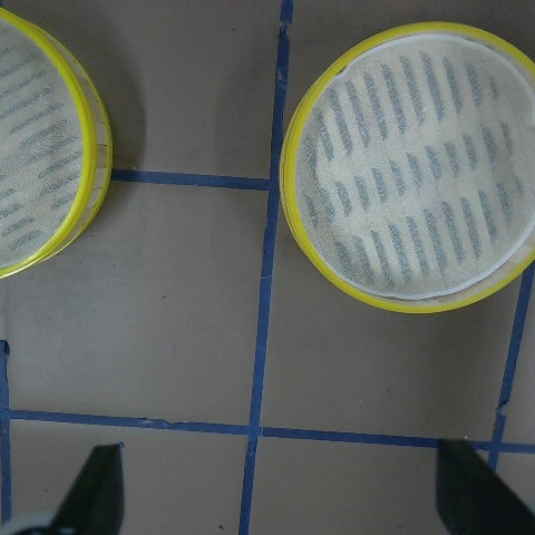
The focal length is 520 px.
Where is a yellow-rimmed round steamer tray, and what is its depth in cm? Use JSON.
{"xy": [427, 162], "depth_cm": 43.7}
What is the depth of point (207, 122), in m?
0.452
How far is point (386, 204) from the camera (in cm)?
44.3
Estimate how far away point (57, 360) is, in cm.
49.9
